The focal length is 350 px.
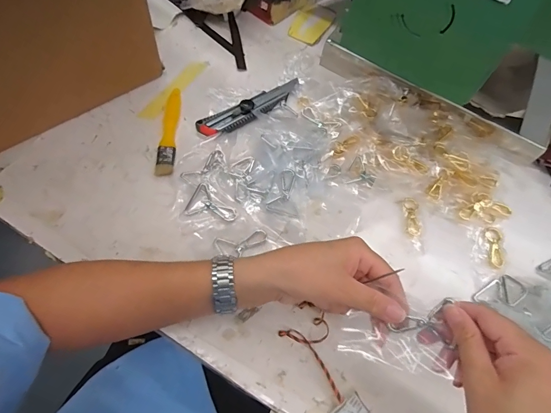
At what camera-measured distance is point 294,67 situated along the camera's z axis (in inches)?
23.10

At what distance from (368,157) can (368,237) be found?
0.387 ft

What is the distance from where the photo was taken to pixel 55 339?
334 mm

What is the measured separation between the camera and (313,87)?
56.1 cm

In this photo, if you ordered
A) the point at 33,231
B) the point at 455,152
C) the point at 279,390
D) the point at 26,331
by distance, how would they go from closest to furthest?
1. the point at 26,331
2. the point at 279,390
3. the point at 33,231
4. the point at 455,152

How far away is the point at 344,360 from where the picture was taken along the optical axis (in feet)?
1.303

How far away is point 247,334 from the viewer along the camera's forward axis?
15.64 inches

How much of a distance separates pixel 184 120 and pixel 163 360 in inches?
12.79

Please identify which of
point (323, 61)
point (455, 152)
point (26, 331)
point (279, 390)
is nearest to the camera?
point (26, 331)

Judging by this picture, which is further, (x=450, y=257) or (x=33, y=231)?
(x=450, y=257)

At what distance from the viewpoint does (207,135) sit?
19.80 inches

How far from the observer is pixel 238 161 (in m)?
0.490

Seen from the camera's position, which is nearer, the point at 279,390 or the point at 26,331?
the point at 26,331

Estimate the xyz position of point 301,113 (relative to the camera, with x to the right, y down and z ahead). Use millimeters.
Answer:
(41, -143, 540)

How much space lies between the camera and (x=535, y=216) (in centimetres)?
50.4

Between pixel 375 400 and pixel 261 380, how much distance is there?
12.6cm

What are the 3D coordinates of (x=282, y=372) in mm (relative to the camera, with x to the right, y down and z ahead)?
(8, 181, 387)

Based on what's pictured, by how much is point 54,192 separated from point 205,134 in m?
0.203

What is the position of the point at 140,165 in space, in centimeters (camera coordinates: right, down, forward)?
(-18.1, -5.6, 48.0)

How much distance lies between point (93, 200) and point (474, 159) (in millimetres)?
529

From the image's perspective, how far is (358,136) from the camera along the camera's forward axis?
1.711 feet

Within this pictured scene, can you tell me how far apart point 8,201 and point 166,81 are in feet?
0.873

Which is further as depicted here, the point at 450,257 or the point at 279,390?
the point at 450,257
